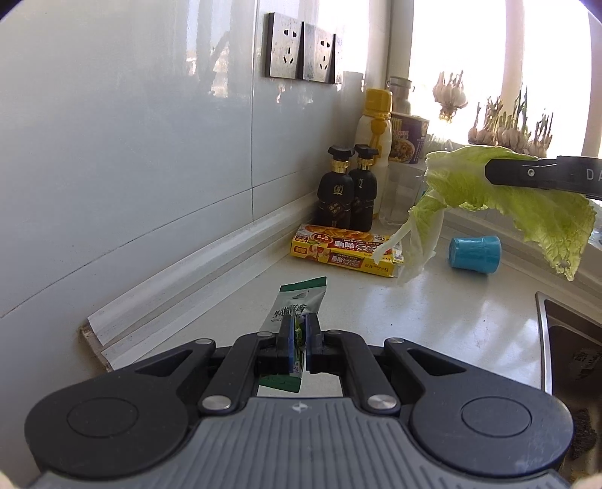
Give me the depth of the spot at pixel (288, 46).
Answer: 25.1 cm
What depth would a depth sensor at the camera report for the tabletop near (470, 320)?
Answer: 28.6 cm
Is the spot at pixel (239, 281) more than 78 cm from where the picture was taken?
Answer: no
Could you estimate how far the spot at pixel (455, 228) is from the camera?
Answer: 44.7 cm
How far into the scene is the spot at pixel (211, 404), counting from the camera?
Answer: 6.2 cm
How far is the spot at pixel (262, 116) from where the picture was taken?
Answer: 27.9 cm
